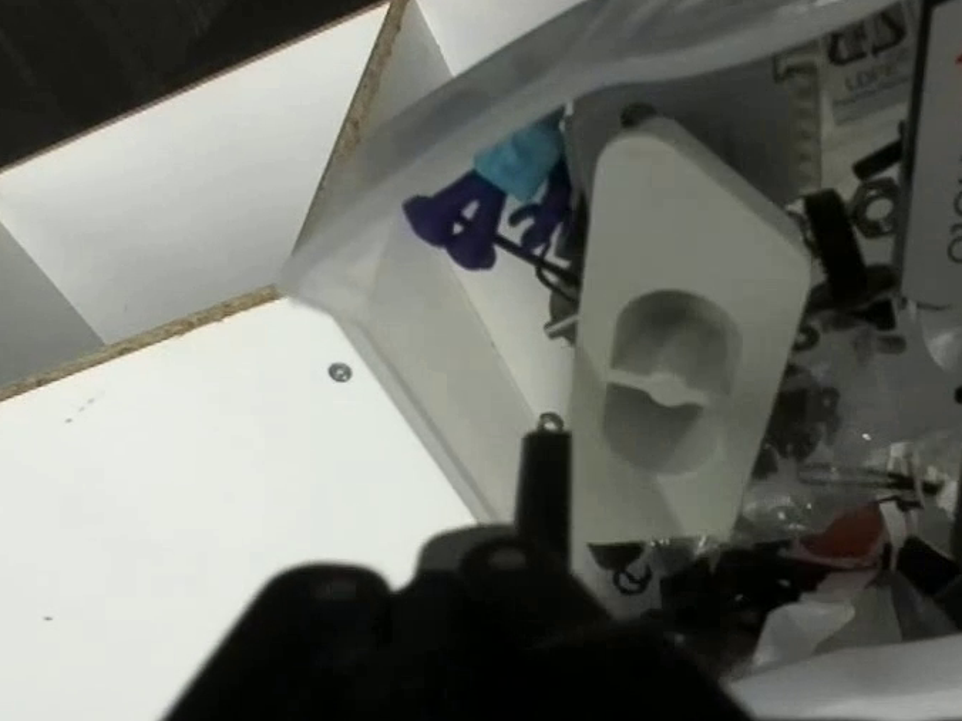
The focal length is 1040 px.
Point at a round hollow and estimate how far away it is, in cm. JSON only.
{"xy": [679, 344], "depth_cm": 18.4}
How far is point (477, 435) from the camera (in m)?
0.18
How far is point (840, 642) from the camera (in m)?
0.21
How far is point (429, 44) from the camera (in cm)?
54.3
